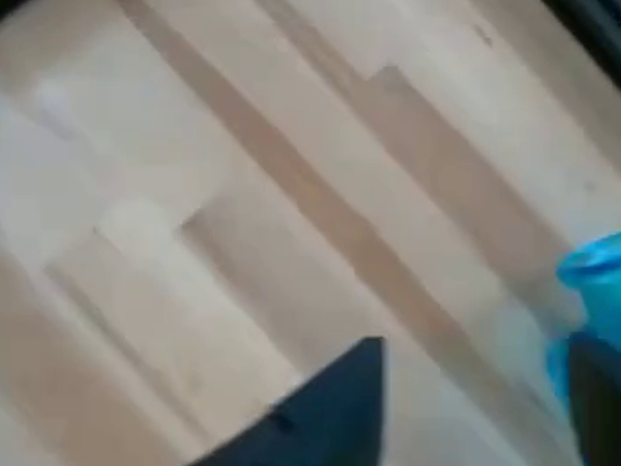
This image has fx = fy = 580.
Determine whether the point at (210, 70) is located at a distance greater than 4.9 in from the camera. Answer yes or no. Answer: yes
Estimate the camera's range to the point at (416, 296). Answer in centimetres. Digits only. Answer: 24.0
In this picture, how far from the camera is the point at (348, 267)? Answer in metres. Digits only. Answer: 0.244
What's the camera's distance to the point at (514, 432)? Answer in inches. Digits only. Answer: 9.1
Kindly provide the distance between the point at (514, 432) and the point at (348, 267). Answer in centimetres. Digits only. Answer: 10.0
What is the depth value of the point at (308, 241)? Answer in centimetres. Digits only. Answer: 24.6
